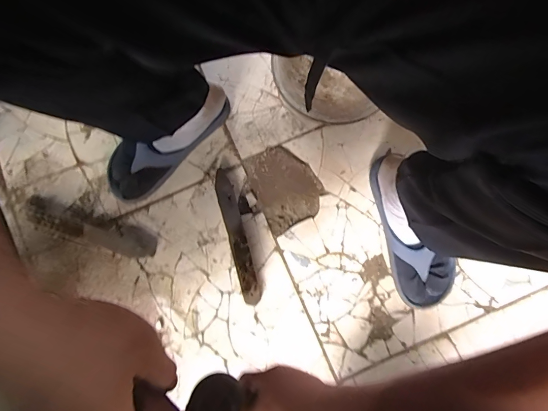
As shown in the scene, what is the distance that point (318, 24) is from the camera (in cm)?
35.6

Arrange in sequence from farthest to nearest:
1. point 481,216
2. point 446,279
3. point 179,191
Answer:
point 179,191
point 446,279
point 481,216

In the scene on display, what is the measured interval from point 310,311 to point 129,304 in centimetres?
30.4

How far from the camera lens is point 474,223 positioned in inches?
11.52

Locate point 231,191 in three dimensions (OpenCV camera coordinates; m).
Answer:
(-0.074, -0.024, 0.598)

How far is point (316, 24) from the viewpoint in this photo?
14.07 inches

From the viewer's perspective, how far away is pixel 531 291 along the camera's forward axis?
0.566m

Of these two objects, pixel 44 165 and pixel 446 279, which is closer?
pixel 446 279

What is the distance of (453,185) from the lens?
11.90 inches

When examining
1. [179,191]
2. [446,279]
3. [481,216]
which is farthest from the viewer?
[179,191]

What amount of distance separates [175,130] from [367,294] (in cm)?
40.9

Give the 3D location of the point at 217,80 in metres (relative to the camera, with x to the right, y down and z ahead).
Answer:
(-0.104, -0.227, 0.628)

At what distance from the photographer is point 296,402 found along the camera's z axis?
26.1 centimetres

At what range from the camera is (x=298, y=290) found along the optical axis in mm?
584

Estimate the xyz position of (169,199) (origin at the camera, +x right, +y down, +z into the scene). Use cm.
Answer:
(-18.3, -1.0, 60.6)

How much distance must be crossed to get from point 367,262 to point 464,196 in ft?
1.041

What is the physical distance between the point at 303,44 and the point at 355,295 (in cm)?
40.1

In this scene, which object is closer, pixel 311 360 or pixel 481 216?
pixel 481 216

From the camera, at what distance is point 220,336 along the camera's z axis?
575 mm

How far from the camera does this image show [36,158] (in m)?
0.618

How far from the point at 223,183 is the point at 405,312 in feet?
1.240

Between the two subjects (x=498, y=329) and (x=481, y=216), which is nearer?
(x=481, y=216)

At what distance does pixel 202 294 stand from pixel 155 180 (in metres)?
0.211
